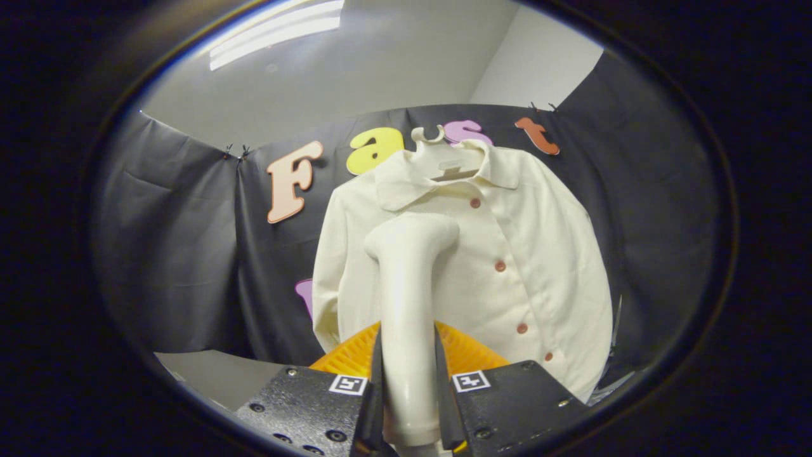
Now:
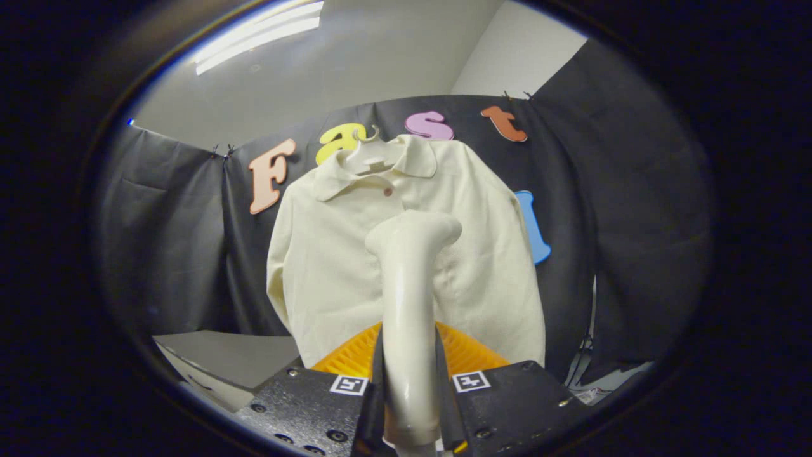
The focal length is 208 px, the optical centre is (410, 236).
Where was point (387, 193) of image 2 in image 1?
[474, 204]
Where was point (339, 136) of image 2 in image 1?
[372, 140]
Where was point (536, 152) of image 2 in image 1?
[568, 165]
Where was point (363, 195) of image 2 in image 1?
[445, 205]
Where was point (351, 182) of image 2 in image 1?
[432, 188]
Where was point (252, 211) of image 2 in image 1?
[271, 219]
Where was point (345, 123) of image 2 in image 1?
[377, 127]
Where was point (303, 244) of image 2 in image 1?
[369, 264]
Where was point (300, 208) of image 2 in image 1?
[357, 219]
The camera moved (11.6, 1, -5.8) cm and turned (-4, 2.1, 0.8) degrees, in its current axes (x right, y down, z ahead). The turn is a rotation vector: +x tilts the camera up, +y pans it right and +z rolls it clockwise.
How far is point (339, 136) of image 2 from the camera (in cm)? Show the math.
In image 1: (372, 140)
Lens distortion: too large to triangulate
Estimated depth ≈ 77.1 cm
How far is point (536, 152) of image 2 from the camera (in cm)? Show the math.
In image 1: (568, 165)
Lens distortion: too large to triangulate
Estimated depth ≈ 73.7 cm
